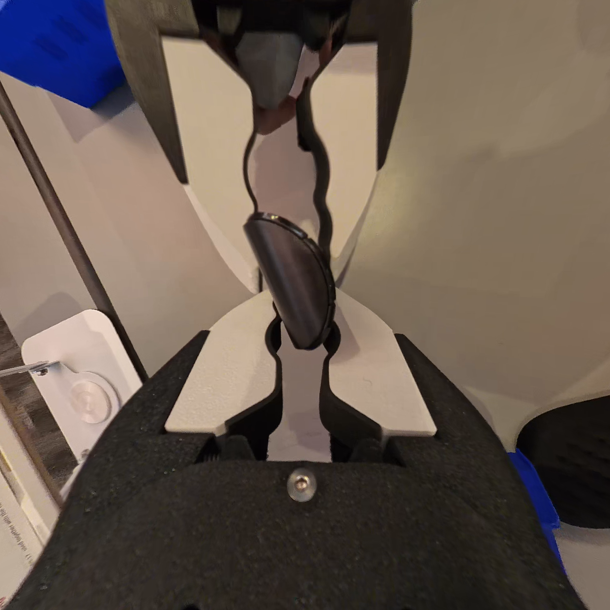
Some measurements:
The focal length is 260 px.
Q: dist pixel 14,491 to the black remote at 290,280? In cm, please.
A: Somewhere around 30.4 cm.
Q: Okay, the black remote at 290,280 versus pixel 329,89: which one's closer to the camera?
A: The black remote at 290,280 is nearer the lens.
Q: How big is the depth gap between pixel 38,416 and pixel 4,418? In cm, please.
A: Roughly 119.9 cm.
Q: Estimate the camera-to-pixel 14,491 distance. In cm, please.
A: Estimated at 20.3 cm.
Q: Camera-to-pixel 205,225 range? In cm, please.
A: Its depth is about 10.6 cm.
